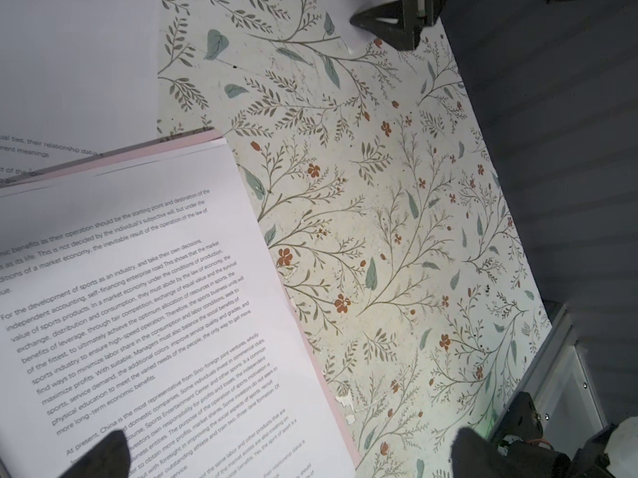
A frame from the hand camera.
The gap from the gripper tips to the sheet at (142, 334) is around 6.4 inches.
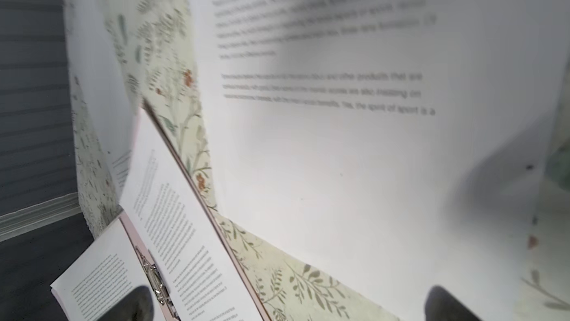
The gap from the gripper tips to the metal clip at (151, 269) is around 15.9 inches.
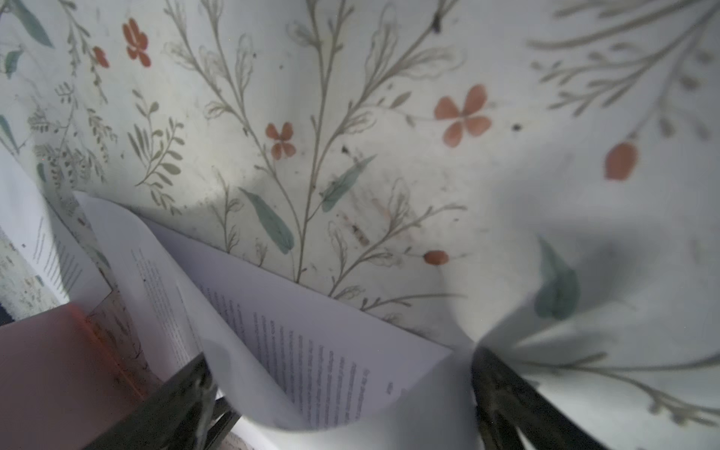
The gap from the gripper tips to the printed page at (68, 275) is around 14.5 inches.
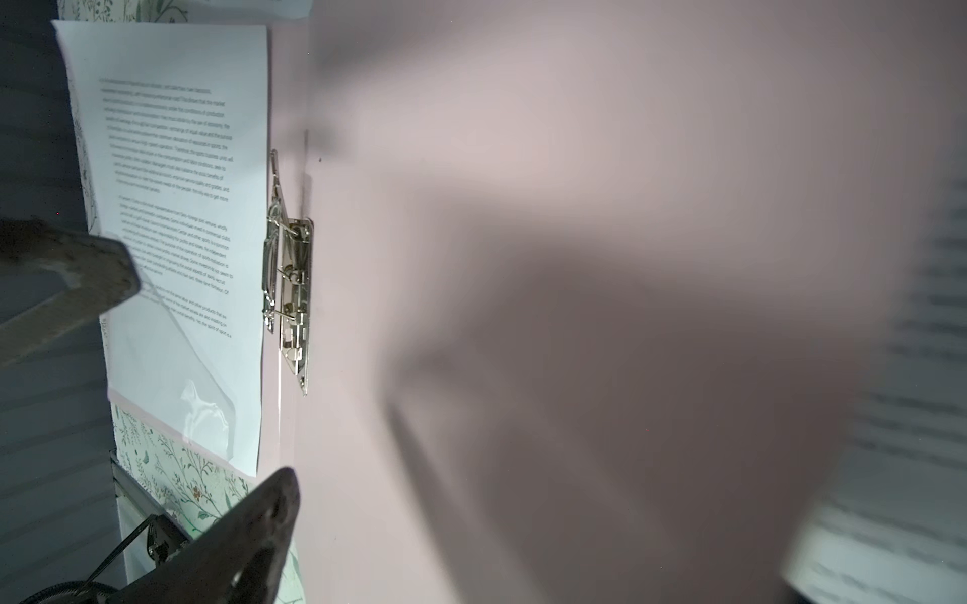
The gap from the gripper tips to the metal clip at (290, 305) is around 6.9 inches.
